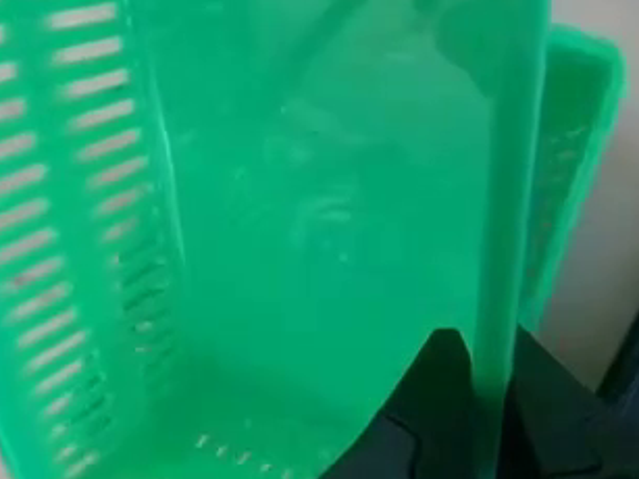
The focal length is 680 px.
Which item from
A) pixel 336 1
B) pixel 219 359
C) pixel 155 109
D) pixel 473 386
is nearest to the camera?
pixel 473 386

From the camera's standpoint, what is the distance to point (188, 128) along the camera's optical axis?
164 mm

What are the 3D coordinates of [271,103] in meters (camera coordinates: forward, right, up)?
(0.156, -0.011, 0.032)

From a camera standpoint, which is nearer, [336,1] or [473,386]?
[473,386]

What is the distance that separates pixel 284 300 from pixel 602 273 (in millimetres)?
115

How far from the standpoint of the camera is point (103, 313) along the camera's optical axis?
0.170 m

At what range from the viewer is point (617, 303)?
22.0cm

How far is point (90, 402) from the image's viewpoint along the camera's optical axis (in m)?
0.173

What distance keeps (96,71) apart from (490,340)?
0.370 ft

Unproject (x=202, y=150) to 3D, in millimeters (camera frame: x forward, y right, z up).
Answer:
(166, -28, 22)

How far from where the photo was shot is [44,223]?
6.02 inches

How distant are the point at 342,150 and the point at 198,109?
0.036 m

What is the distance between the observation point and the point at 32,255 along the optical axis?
152mm

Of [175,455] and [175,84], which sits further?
[175,455]

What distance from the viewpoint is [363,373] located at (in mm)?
181

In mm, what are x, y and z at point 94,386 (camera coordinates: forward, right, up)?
(173, -56, -37)

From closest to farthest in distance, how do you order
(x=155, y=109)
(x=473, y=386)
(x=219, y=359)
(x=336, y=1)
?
(x=473, y=386), (x=336, y=1), (x=155, y=109), (x=219, y=359)

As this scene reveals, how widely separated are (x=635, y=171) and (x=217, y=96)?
0.143 m

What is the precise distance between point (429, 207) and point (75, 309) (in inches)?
3.44

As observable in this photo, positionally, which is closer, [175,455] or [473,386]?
[473,386]

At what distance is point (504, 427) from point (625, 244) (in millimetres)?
165

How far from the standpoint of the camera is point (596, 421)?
6.7 centimetres

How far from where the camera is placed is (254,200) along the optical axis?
16.8 cm
